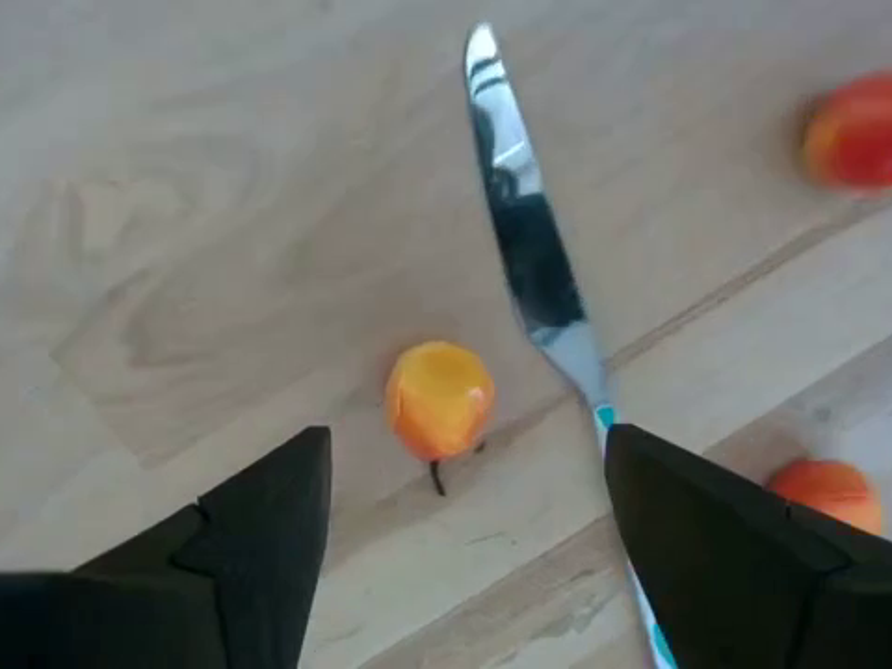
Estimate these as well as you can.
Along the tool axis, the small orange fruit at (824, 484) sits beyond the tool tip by 6.4 centimetres.
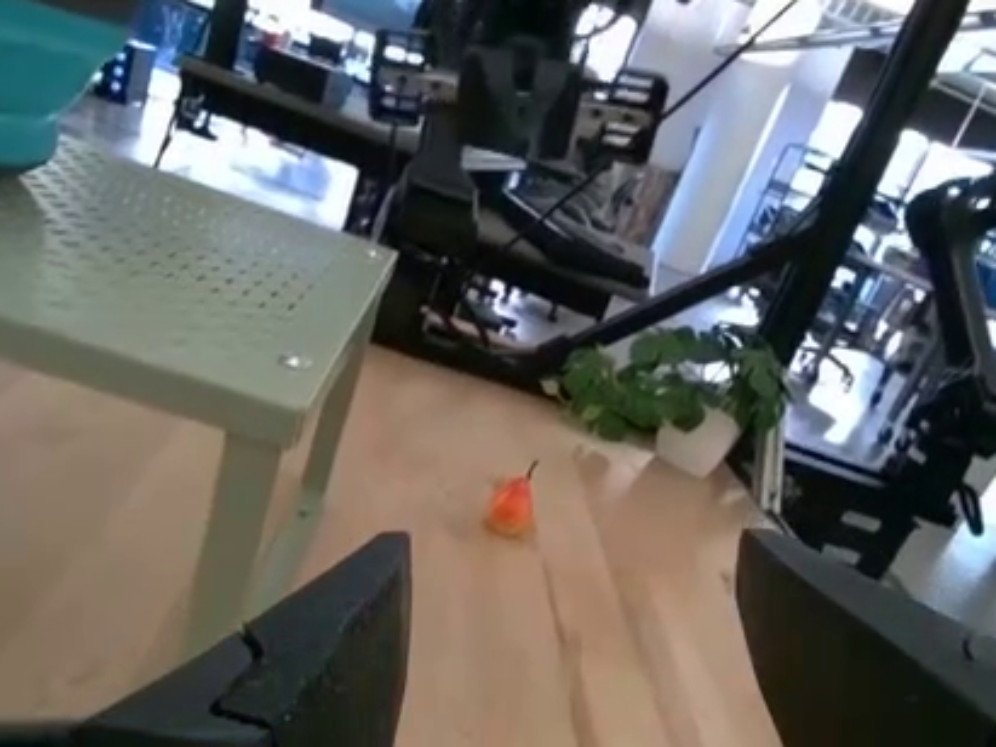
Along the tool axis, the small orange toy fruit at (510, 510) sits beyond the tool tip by 35.1 centimetres.
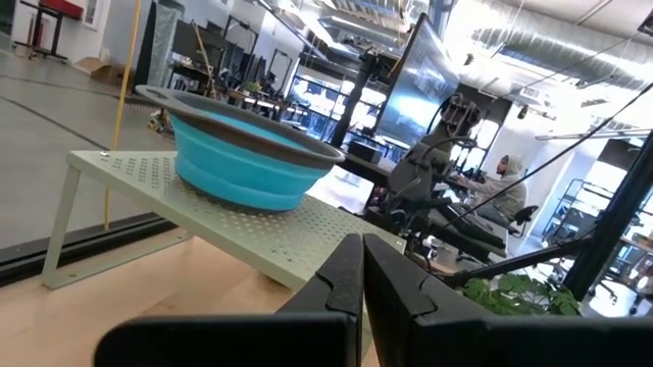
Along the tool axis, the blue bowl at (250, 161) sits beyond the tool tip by 17.9 centimetres.
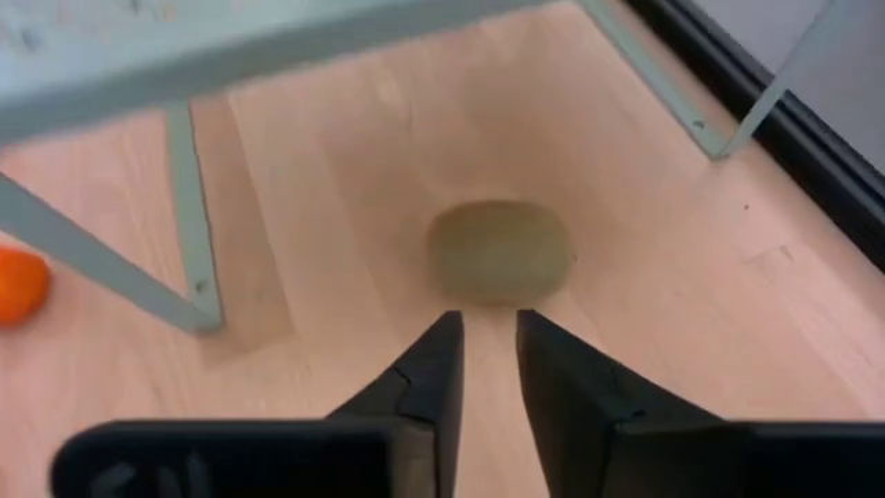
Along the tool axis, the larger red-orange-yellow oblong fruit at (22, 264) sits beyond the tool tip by 11.9 centimetres.
